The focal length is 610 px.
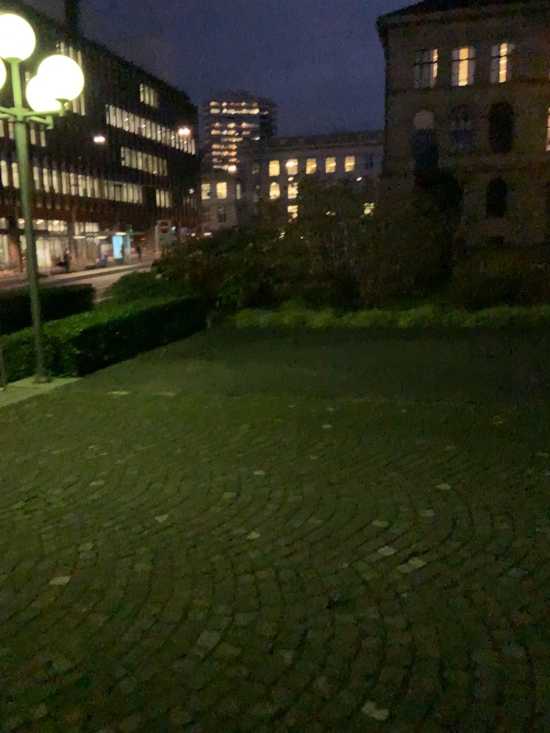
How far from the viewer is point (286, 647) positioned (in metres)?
2.39

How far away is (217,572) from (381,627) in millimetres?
858

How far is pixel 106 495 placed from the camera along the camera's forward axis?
3947 mm

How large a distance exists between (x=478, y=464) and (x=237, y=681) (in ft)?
8.52

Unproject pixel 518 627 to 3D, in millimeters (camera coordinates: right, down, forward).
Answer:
(984, 1081, 2457)

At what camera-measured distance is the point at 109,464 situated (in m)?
4.52

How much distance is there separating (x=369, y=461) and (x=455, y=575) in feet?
5.15

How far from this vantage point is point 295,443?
4.80 meters

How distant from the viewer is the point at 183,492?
3943 millimetres

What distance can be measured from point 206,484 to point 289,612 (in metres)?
1.55

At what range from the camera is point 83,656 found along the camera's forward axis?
7.84 ft

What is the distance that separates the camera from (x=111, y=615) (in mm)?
2654

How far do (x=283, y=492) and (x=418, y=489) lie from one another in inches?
33.5

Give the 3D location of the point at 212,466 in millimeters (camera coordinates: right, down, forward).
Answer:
(-443, 776, 4375)

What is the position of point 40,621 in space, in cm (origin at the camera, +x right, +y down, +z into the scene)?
(-101, 113, 263)

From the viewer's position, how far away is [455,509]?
11.7 ft

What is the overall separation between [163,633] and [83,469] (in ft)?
7.03

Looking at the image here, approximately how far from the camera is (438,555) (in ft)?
9.98
